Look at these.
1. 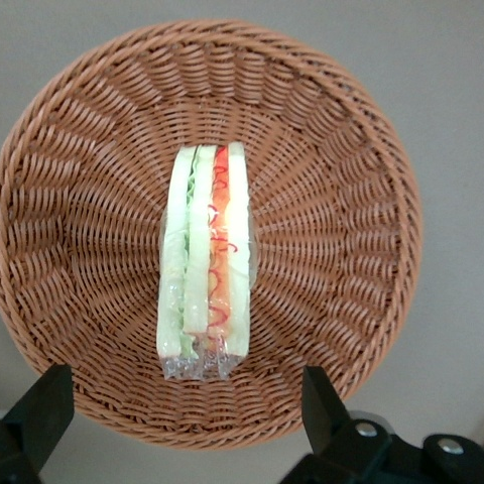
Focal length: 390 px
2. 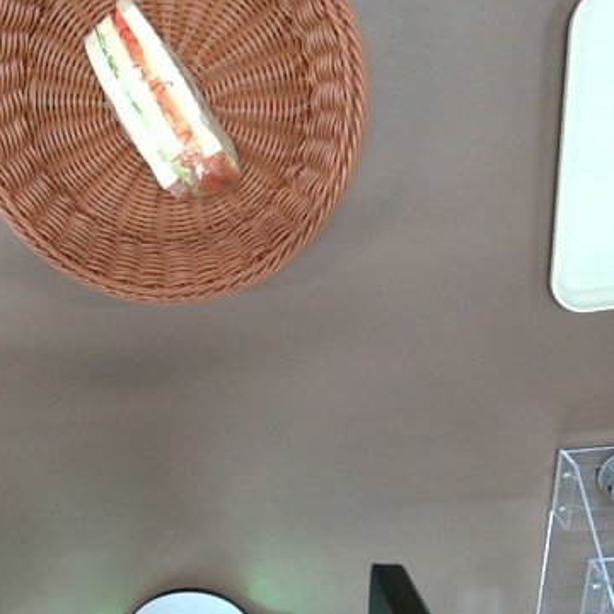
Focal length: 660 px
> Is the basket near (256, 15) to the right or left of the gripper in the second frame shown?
Right.
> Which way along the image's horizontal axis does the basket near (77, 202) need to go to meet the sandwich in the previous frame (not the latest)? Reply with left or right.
Right.
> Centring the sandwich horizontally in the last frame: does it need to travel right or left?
Right.
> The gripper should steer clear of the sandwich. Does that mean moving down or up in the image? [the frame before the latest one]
Down.
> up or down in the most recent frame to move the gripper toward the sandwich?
Up.
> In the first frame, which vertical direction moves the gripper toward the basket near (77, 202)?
Up.
